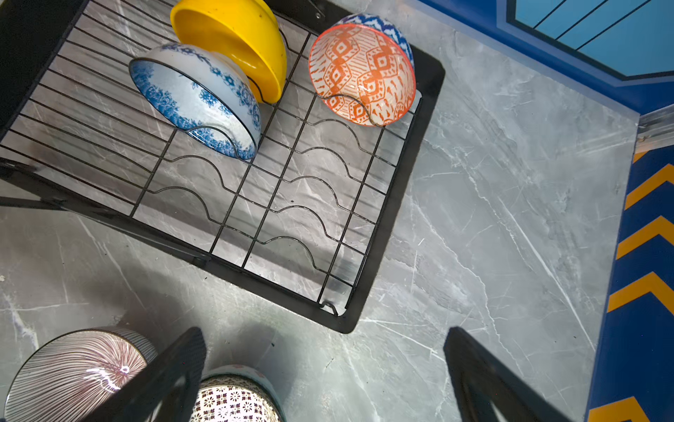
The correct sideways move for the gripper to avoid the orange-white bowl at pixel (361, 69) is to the left.
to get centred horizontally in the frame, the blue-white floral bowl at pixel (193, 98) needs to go right.
